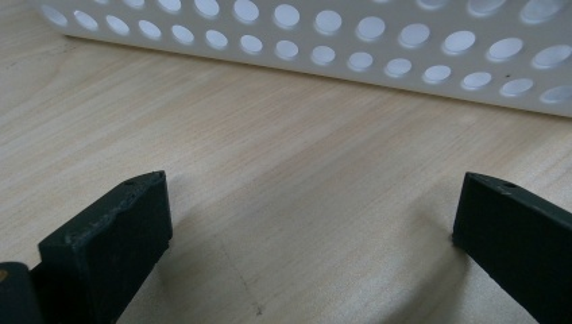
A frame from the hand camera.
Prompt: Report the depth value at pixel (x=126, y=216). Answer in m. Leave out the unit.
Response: 0.065

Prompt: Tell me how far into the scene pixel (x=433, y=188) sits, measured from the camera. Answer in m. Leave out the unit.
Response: 0.105

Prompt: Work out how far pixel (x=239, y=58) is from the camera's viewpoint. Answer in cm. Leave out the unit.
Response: 12.2

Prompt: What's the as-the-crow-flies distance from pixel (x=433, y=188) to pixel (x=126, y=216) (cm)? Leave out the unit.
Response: 9.8

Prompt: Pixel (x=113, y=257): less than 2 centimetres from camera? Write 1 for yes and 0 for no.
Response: 0

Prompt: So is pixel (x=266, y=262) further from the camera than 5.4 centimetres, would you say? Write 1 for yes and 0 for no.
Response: 1

